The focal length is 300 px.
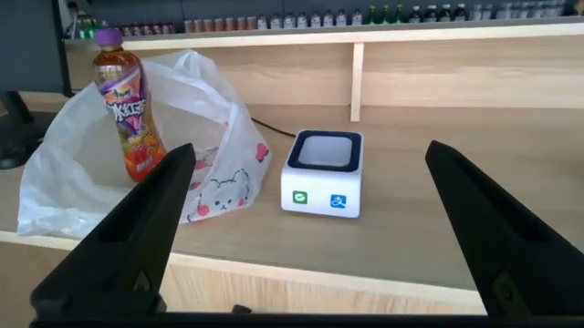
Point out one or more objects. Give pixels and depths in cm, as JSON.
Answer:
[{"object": "scanner", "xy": [323, 173], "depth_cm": 35.1}]

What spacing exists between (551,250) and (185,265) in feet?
1.09

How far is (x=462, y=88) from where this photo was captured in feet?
2.14

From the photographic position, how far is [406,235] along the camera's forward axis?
335 mm

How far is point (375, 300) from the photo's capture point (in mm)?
301

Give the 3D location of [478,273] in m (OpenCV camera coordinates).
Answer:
(0.056, 0.033, 0.089)

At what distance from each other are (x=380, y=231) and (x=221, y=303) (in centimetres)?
20.9

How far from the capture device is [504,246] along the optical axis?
78 millimetres

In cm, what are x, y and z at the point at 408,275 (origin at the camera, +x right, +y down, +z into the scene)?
(11.3, 11.0, 28.9)

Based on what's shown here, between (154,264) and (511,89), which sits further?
(511,89)

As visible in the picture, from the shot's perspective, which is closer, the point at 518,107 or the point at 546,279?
the point at 546,279

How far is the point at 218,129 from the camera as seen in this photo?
1.784ft

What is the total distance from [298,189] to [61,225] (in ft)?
0.80

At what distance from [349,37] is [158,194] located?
55.1 centimetres

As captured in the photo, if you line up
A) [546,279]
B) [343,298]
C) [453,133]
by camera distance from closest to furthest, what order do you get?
[546,279]
[343,298]
[453,133]

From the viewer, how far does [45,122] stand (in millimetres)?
712

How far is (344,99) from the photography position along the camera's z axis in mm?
718

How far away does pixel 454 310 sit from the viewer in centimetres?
28.4
